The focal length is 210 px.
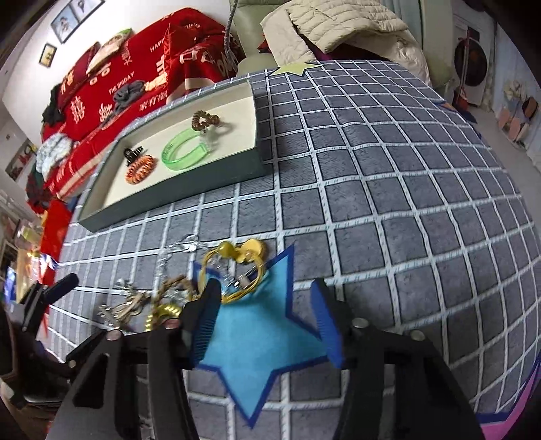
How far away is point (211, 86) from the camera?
38.2 centimetres

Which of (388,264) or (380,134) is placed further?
(380,134)

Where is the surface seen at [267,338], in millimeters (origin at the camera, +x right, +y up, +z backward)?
(2, -73, -128)

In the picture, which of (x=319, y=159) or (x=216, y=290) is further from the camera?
(x=319, y=159)

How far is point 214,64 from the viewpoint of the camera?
688mm

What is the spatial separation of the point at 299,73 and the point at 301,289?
0.397 meters

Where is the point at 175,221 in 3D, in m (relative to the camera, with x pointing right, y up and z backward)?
(-0.092, 0.010, -0.202)

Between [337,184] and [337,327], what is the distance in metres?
0.131

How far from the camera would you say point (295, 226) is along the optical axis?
0.164m

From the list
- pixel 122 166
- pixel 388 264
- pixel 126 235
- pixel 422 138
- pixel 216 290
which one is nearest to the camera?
pixel 216 290

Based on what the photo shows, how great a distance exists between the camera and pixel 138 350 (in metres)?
0.062

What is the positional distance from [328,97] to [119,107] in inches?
55.91

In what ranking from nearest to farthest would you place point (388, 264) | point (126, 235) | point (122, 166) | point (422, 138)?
point (388, 264) < point (422, 138) < point (126, 235) < point (122, 166)

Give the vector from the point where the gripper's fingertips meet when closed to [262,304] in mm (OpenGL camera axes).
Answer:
(-3, -15, -12)

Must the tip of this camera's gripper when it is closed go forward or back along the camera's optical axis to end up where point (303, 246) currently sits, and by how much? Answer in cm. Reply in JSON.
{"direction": "forward", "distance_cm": 2.5}

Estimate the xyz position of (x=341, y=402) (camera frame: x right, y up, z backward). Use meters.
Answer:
(0.050, -0.110, -0.093)

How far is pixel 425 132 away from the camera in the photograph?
0.579 ft

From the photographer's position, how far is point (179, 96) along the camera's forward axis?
761 millimetres

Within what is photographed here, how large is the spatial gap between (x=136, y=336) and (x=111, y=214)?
0.710 ft

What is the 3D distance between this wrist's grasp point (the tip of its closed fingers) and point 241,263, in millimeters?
39

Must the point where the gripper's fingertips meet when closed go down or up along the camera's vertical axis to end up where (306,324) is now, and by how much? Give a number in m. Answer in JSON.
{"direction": "down", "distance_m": 0.025}

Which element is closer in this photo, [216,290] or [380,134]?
[216,290]

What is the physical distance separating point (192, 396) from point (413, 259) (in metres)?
0.197

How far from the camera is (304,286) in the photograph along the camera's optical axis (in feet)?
0.459

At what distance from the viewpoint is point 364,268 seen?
0.134 m

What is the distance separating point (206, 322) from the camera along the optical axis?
86 millimetres

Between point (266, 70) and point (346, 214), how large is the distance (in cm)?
39.5
